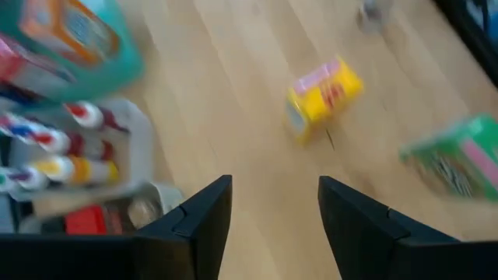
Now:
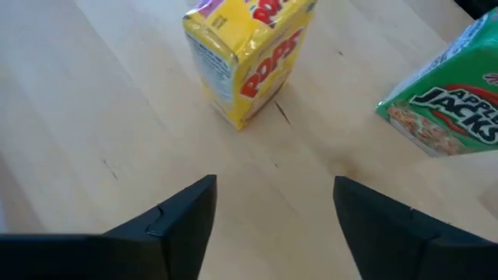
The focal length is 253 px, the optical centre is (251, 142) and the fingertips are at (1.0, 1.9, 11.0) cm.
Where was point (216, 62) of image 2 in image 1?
[297, 116]
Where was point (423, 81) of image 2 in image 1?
[426, 147]
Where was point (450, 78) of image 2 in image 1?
[440, 150]
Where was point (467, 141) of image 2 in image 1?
[450, 189]
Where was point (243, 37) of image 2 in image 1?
[316, 110]
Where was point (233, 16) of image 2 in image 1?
[313, 100]
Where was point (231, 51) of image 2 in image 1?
[308, 115]
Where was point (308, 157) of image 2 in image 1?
[341, 173]
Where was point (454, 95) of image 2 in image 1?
[443, 161]
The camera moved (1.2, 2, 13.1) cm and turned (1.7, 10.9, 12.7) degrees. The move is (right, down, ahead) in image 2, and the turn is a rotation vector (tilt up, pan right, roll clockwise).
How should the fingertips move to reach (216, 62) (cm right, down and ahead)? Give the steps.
Same point in image 1: (297, 116)
Lens distortion: small
Without the rotation = (297, 116) rotated by (-1.7, -10.9, -12.7) degrees = (243, 120)
Parallax in y = 120 − 62 = 58 px
Pixels from centre = 120 − 142 = -22 px
Depth = (focal length × move down − pixels from centre × move ahead) / parallax = (253 × 2 − (-22) × 13.1) / 58 = (506 − (-288.2)) / 58 = 794.2 / 58 = 13.7 cm
Right of the camera = (x − centre x) × depth / focal length = (216 − 251) × 13.7 / 253 = -1.9 cm
Down from the camera = (y − centre y) × depth / focal length = (62 − 142) × 13.7 / 253 = -4.3 cm
Offset = (right, down, depth) − fingertips = (-1.9, -4.3, 13.7) − (1.0, 1.9, 11.0) = (-2.9, -6.2, 2.7) cm
Is that point where the fingertips would close? no
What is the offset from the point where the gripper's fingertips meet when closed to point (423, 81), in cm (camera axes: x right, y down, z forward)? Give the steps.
Same point in image 1: (426, 147)
Lens distortion: small
Without the rotation = (426, 147) rotated by (-1.7, -10.9, -12.7) degrees = (361, 124)
Parallax in x = 361 − 423 = -62 px
Pixels from centre = 361 − 251 = 110 px
Depth = (focal length × move right − pixels from centre × move ahead) / parallax = (253 × 1.2 − 110 × 13.1) / (-62) = (303.6 − 1441) / (-62) = -1137.4 / (-62) = 18.3 cm
Right of the camera ≈ 12.6 cm
Down from the camera ≈ -4.5 cm
Offset = (right, down, depth) − fingertips = (12.6, -4.5, 18.3) − (1.0, 1.9, 11.0) = (11.6, -6.4, 7.3) cm
Is that point where the fingertips would close? no
